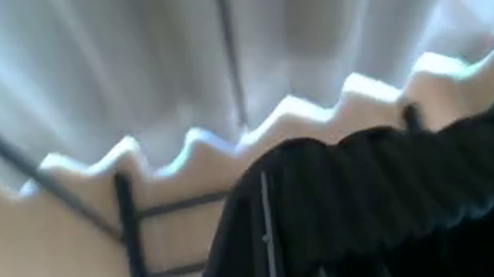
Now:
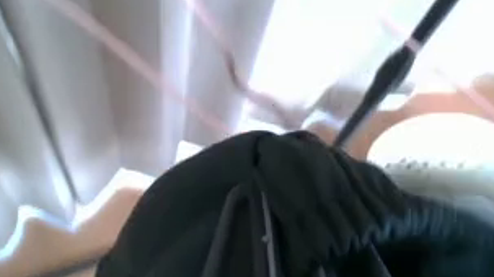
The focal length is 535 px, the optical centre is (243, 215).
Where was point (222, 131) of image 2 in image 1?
[397, 63]
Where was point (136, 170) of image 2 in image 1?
[302, 98]
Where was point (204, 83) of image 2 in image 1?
[385, 0]
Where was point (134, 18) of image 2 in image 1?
out of view
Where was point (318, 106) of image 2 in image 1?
out of view
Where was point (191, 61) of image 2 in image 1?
out of view
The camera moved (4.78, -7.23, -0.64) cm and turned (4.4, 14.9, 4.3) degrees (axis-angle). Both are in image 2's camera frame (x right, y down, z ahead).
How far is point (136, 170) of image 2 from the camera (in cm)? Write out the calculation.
Match in image 1: (302, 98)
Lens distortion: small
With the camera's turn undone = (302, 98) rotated by (-4.4, -14.9, -4.3) degrees = (155, 141)
Parallax in y = 141 - 170 = -29 px
Pixels from centre = 141 - 215 = -74 px
Depth = (focal length · move down - pixels from centre · move ahead) / parallax = (535 · (-7.23) - (-74) · (-0.64)) / (-29) = (-3868.05 - 47.36) / (-29) = -3915.41 / (-29) = 135.0 cm
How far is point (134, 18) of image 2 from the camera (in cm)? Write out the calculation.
Match in image 1: out of view, so can't triangulate
Estimated depth ≈ 78.7 cm
